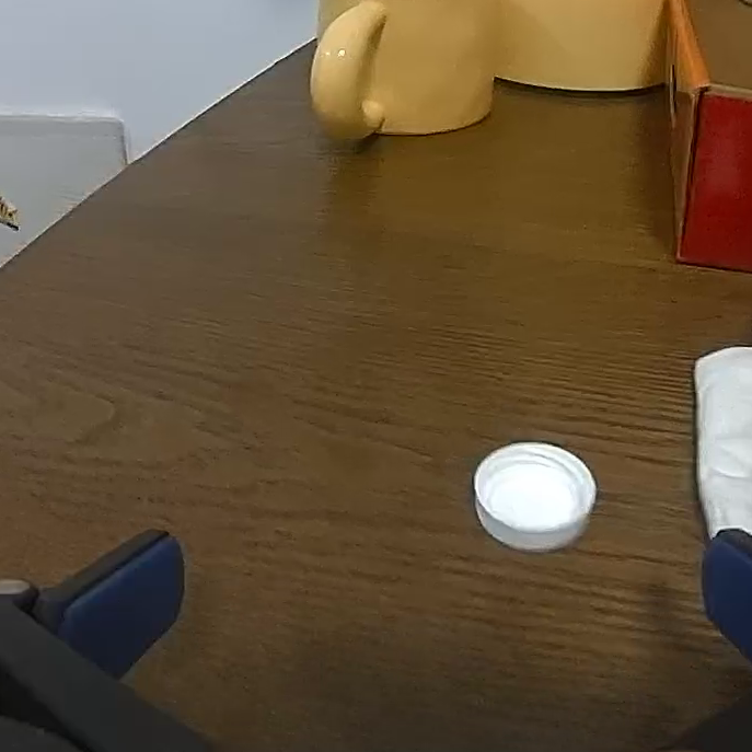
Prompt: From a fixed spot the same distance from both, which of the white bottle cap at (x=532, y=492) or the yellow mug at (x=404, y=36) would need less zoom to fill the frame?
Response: The yellow mug

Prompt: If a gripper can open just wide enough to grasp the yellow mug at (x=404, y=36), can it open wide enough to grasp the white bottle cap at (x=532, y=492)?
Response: Yes

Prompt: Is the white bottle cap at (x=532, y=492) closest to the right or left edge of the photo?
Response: Right

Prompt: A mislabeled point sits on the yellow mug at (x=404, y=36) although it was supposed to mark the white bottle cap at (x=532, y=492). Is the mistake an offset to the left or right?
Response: Left

